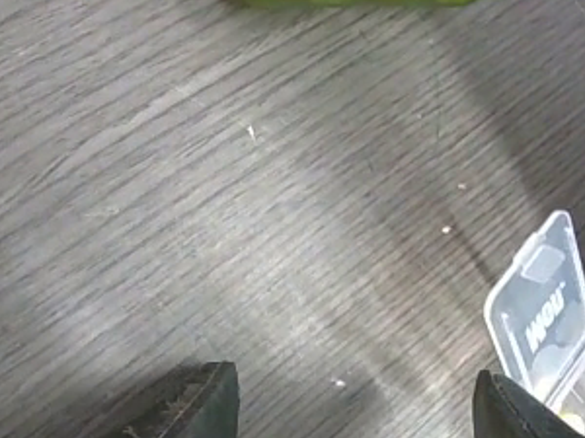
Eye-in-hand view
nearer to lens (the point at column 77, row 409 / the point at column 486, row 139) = point at column 77, row 409
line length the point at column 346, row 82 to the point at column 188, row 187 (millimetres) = 44
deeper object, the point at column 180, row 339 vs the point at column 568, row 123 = point at column 568, row 123
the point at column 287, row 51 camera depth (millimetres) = 168
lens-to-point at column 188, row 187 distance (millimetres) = 155
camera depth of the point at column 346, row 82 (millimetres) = 172
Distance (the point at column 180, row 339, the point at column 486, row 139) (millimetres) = 89
